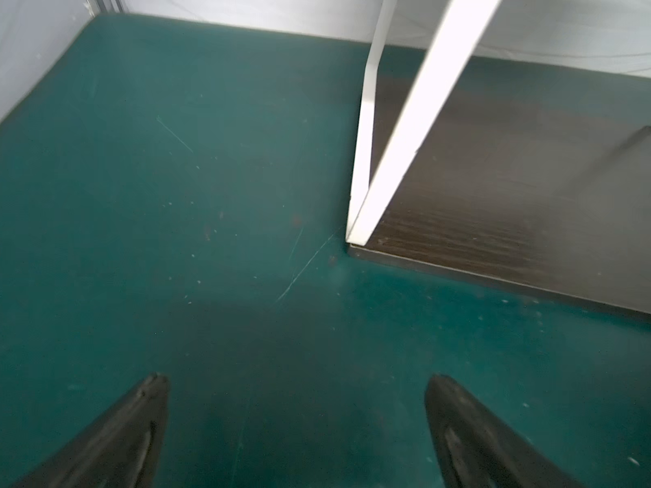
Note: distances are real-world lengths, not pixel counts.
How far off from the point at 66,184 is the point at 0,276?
2.71 inches

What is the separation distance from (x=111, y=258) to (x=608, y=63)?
0.586 metres

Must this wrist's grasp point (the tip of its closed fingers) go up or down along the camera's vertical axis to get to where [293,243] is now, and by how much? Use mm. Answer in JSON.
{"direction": "up", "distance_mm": 48}

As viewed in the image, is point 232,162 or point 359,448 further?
point 232,162

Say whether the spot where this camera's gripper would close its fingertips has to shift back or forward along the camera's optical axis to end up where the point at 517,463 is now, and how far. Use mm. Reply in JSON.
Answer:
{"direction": "back", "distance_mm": 31}

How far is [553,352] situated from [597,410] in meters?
0.029

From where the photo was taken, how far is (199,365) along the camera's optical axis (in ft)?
0.459

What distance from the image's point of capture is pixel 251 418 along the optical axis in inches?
5.26

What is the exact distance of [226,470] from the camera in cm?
12.3

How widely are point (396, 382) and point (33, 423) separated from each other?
7.01 inches

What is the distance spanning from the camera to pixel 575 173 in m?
0.252

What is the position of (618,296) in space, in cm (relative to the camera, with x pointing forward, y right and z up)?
(19.5, 18.4, -3.1)

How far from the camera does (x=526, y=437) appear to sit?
151mm

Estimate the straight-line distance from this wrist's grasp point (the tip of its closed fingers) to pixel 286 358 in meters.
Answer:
0.055

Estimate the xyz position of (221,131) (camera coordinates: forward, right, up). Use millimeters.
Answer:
(225, -90, 91)

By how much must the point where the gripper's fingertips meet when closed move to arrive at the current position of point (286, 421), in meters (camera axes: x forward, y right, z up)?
(0.039, -0.010, -0.034)

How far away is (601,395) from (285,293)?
181mm

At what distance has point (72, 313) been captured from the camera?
14.0 centimetres

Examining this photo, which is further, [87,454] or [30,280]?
[30,280]

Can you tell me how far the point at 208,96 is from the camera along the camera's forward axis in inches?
9.72

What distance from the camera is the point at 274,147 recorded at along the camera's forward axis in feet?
0.737

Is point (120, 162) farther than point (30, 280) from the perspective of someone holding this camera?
Yes

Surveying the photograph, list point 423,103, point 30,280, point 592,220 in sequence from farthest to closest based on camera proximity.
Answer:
point 592,220, point 30,280, point 423,103

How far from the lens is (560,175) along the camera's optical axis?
0.247 metres

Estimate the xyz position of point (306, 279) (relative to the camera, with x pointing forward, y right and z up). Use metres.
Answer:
(0.172, -0.013, -0.021)

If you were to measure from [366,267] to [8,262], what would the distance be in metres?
0.222

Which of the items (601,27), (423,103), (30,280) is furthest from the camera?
(601,27)
